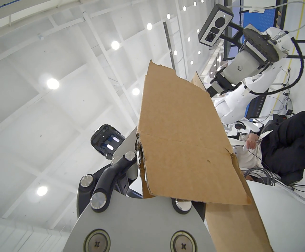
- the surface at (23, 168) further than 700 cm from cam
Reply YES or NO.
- NO
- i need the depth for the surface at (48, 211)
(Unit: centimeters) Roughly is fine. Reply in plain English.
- From the lens, the surface at (48, 211) is about 349 cm away.
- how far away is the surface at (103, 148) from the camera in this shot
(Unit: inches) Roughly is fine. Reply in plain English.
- From the lens, the surface at (103, 148) is about 24 in away.
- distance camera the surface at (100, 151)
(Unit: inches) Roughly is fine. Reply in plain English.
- The camera sees the surface at (100, 151) at a depth of 24 in.
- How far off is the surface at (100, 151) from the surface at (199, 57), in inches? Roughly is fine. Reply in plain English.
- The surface at (199, 57) and the surface at (100, 151) sit about 300 in from each other.
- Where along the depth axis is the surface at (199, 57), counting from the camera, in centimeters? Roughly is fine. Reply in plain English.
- The z-distance from the camera to the surface at (199, 57) is 622 cm.
